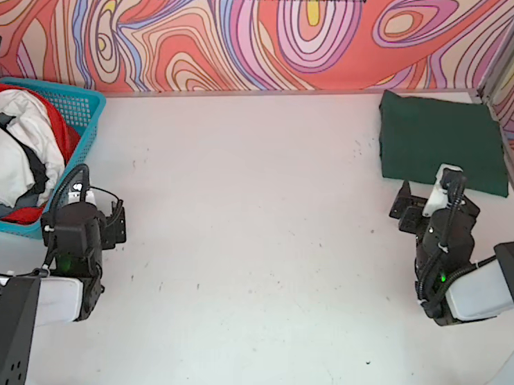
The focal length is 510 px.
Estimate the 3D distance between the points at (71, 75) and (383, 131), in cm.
75.6
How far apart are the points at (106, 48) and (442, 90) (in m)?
0.85
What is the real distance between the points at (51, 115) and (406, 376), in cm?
80.7
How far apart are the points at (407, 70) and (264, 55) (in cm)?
35.7
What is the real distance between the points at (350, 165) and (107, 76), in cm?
61.7
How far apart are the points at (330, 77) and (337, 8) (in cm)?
19.2
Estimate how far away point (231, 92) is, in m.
1.29
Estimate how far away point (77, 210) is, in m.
0.76
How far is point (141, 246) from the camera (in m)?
0.98
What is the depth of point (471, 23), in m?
1.15
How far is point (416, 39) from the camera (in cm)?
117.7
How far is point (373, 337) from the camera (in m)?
0.87
